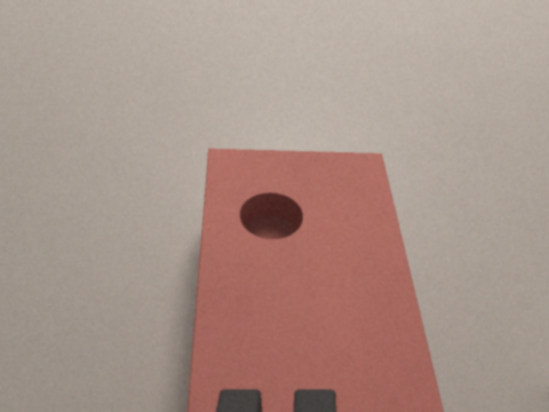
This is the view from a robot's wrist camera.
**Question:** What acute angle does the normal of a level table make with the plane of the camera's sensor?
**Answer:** 46 degrees

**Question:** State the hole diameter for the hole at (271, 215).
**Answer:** 2 cm

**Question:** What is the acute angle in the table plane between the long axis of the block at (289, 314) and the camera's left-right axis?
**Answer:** 88 degrees

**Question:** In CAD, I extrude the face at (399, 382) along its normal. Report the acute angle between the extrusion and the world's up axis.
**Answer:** 0 degrees

